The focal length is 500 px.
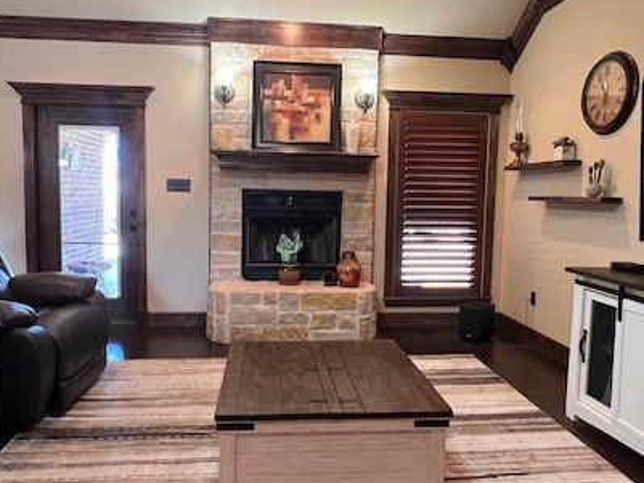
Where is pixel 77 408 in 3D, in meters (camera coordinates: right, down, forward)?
(-1.41, 0.96, 2.88)

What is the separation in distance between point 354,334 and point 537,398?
1.55 meters

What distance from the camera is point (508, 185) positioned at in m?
4.84

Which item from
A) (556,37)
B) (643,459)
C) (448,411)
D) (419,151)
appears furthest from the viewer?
(419,151)

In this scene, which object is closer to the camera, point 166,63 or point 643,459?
point 643,459

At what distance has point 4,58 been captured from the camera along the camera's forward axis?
430 centimetres

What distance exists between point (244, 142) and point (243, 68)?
646mm

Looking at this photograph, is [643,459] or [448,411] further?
[643,459]

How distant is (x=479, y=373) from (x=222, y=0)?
3.60m

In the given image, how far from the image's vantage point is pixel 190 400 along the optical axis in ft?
9.96

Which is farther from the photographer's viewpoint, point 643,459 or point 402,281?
point 402,281

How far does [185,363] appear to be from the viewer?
3691mm

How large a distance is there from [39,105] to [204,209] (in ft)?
5.64

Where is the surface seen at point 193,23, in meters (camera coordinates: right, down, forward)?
(-1.14, -1.93, 4.39)

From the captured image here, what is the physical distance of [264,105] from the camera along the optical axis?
440cm

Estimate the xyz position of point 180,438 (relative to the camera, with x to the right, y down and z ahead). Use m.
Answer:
(-0.72, 1.01, 2.56)

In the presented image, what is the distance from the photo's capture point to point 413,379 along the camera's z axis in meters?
2.21

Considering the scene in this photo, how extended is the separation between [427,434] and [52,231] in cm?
398

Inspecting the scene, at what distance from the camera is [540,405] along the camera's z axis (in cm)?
309

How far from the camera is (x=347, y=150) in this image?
14.9ft

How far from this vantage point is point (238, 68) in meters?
4.37

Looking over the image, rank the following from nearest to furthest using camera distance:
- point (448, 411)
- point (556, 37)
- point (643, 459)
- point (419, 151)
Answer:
point (448, 411)
point (643, 459)
point (556, 37)
point (419, 151)

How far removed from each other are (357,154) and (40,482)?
10.6 feet
